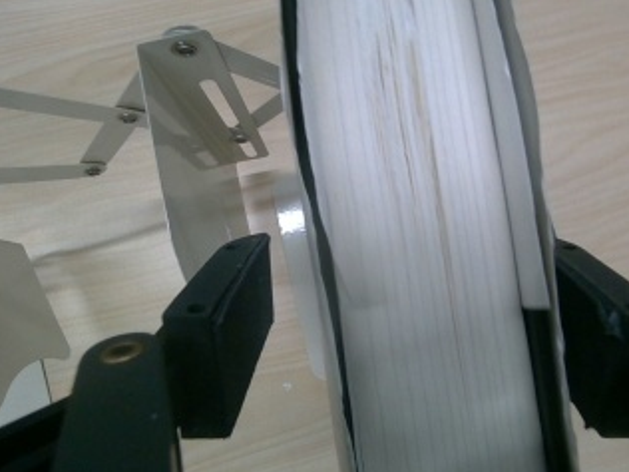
- camera to the point at (560, 28) distance pls
(Unit: centimetres) Round it.
= 31
- Can you tell if the point at (64, 54) is closer to the camera than the point at (192, 347)? (Y/N)
= N
- Does the point at (108, 56) lie beyond 60 centimeters of the camera? (Y/N)
= N
- Looking at this photo, what's the depth of the point at (616, 303) in centimetres? Round it.
= 7
- Camera-to-point at (118, 124) range in centimetres? Round it.
= 20
- what is distance of the point at (542, 52) to the camera
(Unit: centimetres) Round it.
= 31
- Give me the direct distance from the point at (108, 56) to the point at (616, 303). (Unit: centimetres) Round it.
= 34
